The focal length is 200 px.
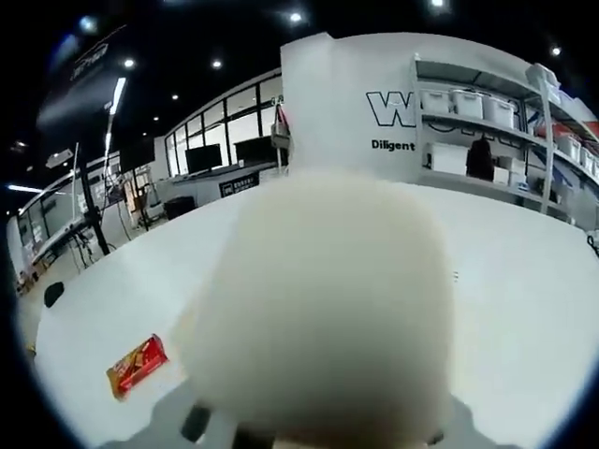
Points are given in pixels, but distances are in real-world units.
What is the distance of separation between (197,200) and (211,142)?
2629 mm

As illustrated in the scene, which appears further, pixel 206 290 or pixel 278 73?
pixel 278 73

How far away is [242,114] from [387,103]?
2.693 metres

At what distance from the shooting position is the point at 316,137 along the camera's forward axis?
86.75 inches

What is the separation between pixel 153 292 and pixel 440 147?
2.026m

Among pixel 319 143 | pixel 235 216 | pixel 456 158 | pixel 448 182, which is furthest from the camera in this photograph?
pixel 319 143

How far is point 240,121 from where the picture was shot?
126.24 inches

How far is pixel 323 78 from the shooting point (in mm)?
1817

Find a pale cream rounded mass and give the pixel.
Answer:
(324, 313)

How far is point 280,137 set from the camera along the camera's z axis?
213.9 cm

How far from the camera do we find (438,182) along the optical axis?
1.689 metres

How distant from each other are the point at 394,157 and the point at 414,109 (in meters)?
0.647

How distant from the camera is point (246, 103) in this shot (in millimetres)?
2986

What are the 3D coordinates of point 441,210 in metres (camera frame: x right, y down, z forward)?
(0.336, -0.066, 0.419)

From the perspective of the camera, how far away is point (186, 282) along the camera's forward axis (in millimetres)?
231

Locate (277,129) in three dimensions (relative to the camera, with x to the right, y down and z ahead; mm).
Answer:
(-384, -1279, 2100)

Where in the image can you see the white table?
[523,282]

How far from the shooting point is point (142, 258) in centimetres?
29.7

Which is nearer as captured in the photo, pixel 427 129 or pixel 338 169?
pixel 427 129
